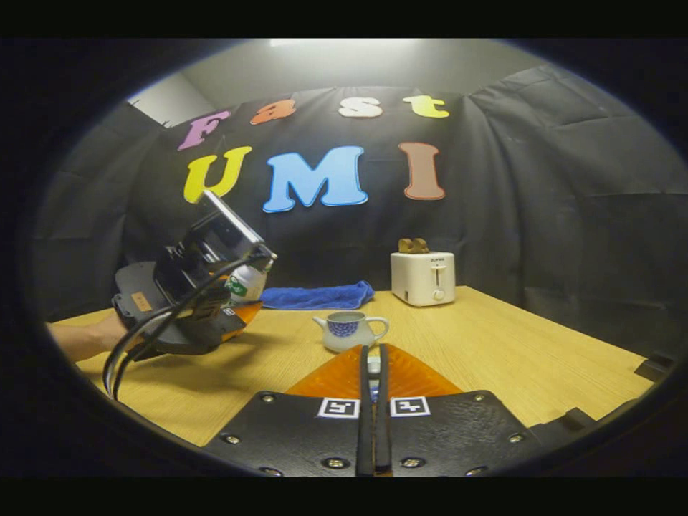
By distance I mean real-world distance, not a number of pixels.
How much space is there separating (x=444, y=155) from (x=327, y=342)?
2.660 feet

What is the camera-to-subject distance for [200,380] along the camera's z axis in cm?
21.5

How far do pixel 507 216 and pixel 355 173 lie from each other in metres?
0.554

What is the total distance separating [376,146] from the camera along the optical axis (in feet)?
2.411

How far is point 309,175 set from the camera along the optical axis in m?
0.759

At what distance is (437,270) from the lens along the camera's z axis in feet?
1.671

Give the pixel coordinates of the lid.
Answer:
(373, 366)

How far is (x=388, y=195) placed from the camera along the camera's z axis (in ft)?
2.426

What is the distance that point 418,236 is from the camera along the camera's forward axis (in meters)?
0.748

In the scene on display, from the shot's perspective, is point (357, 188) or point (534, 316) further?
point (357, 188)

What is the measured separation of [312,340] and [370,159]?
0.689 meters

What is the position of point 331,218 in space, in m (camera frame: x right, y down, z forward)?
(-0.044, -0.151, 0.761)

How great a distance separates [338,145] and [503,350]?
84.9cm

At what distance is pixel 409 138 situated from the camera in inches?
28.45

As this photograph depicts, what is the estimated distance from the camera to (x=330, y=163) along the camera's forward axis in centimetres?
75.1

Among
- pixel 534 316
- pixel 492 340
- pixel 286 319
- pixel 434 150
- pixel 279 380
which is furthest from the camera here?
pixel 434 150

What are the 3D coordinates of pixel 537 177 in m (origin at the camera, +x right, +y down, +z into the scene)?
(0.616, -0.306, 0.479)

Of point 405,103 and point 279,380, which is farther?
point 405,103
